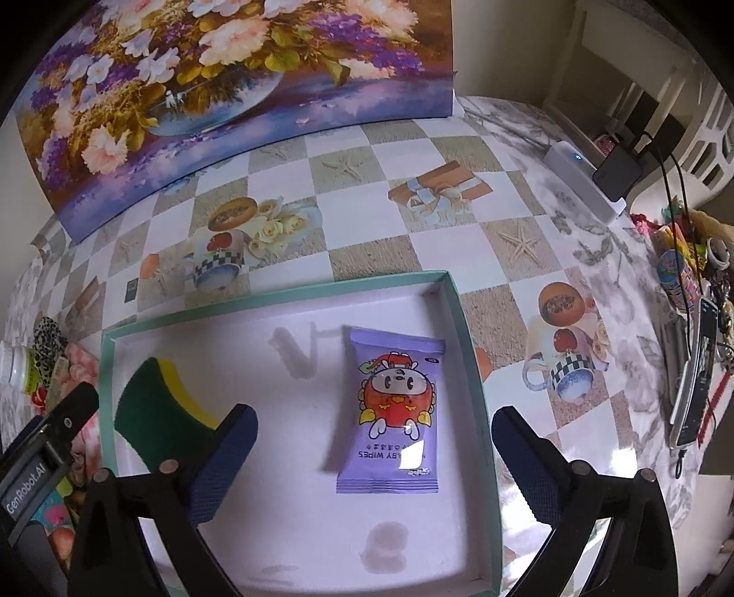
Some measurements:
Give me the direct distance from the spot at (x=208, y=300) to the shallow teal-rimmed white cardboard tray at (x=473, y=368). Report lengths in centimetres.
I get 20.6cm.
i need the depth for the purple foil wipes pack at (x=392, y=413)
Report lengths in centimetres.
15.7cm from the camera.
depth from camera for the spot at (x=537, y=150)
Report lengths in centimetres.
Its depth is about 26.6cm.
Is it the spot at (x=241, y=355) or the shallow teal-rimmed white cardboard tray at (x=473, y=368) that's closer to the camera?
It's the shallow teal-rimmed white cardboard tray at (x=473, y=368).
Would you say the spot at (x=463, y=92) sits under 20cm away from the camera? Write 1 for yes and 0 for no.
0
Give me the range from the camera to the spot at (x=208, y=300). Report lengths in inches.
8.1in, roughly.
